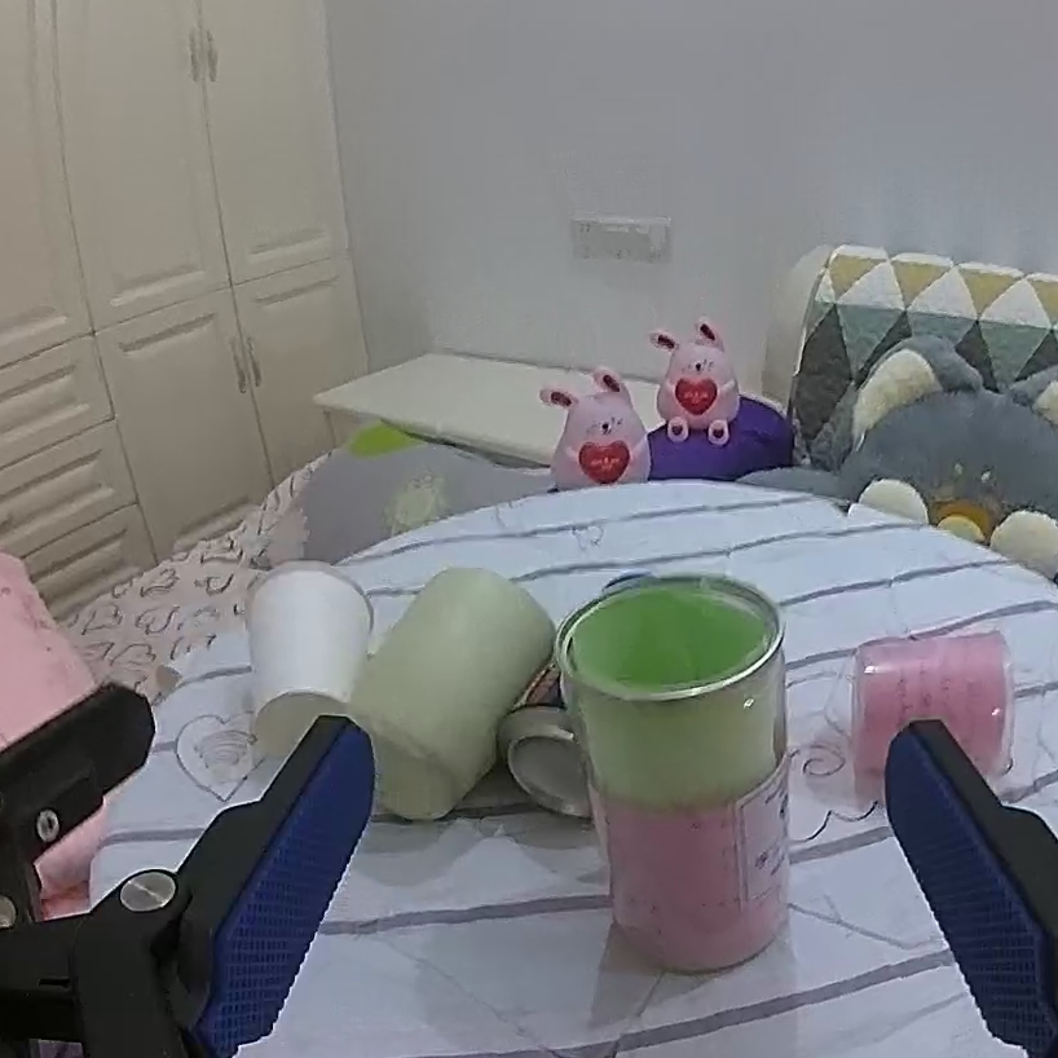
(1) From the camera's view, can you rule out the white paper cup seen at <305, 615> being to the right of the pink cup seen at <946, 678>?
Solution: yes
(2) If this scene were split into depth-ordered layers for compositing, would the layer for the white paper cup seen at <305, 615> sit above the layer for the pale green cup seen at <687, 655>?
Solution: no
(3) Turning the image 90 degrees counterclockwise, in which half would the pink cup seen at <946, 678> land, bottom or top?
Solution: top
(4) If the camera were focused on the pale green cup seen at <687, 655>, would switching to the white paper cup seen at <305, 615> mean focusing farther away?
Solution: yes
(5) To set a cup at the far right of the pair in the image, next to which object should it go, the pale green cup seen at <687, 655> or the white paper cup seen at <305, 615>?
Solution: the pale green cup
